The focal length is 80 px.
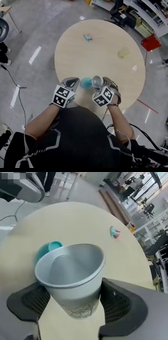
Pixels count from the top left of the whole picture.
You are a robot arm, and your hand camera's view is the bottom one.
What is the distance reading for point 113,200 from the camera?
2444 millimetres

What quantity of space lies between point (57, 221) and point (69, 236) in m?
0.081

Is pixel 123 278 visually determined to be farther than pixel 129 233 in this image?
No

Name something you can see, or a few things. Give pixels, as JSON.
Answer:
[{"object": "teal container", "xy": [48, 248]}, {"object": "cup", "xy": [71, 269]}]

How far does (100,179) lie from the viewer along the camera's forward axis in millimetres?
2511

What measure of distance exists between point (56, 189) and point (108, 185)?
3.046m

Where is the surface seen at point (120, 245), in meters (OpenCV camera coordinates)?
(0.229, -0.061, 0.471)

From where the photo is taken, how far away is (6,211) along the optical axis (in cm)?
81.6

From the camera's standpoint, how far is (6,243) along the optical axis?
172 mm

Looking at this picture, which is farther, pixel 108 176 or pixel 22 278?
pixel 108 176

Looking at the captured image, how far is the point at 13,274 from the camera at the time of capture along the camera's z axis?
0.555 ft

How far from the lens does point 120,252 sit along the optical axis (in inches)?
17.67

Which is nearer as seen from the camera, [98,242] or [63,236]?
[63,236]

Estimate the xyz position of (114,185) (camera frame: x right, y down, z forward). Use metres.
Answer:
(1.704, -3.468, 2.894)

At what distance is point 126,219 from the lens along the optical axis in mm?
2240

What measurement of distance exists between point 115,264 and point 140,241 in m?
2.187

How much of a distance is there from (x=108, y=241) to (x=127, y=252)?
0.177 metres

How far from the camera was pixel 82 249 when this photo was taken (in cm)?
10.2
